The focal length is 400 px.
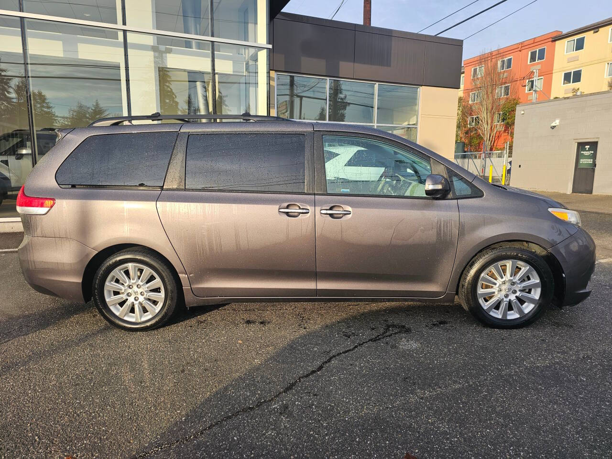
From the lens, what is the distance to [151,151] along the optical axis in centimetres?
341

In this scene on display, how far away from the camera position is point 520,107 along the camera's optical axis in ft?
66.5

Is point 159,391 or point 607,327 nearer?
point 159,391

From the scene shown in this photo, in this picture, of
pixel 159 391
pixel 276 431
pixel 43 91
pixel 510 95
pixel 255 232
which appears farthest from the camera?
pixel 510 95

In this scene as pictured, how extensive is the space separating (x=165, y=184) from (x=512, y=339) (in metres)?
3.17

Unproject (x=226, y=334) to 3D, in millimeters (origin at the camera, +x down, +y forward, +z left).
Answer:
(902, 3396, 684)

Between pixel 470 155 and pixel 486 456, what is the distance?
108 ft

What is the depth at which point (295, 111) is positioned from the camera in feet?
44.5

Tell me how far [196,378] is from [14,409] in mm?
1042

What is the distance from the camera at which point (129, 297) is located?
3373 millimetres

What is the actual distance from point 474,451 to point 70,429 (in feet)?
7.01

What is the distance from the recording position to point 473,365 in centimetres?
282

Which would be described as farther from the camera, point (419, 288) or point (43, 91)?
point (43, 91)

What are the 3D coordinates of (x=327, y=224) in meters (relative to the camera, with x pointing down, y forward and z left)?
(-0.04, 3.27, -0.18)

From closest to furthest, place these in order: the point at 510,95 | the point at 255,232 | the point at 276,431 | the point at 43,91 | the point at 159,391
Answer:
the point at 276,431
the point at 159,391
the point at 255,232
the point at 43,91
the point at 510,95

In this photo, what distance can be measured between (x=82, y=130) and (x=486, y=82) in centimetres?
3704

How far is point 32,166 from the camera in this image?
894 centimetres

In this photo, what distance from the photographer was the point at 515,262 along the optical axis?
132 inches

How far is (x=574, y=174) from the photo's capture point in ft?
57.7

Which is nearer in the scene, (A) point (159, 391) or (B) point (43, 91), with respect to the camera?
(A) point (159, 391)

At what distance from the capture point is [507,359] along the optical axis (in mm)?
2918

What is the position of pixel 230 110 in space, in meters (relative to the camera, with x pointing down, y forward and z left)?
(-3.27, 10.87, 2.07)

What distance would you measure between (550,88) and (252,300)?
4379cm
